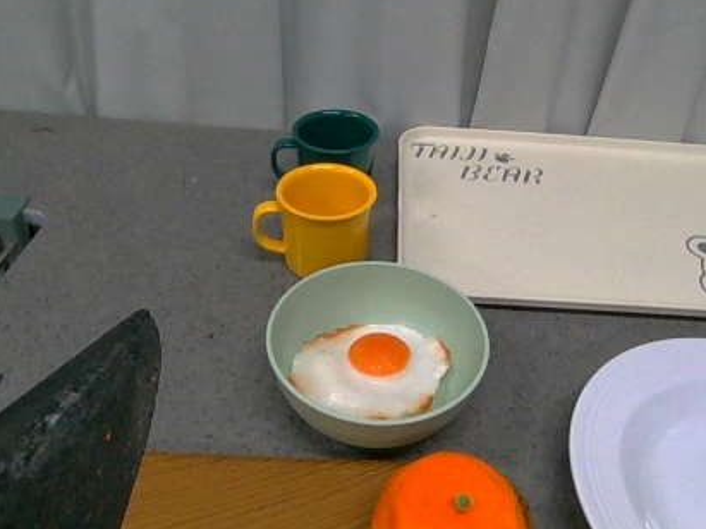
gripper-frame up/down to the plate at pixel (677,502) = 10.5 in down
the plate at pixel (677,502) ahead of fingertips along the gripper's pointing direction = 6.7 in
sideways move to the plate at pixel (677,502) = 6.3 in right
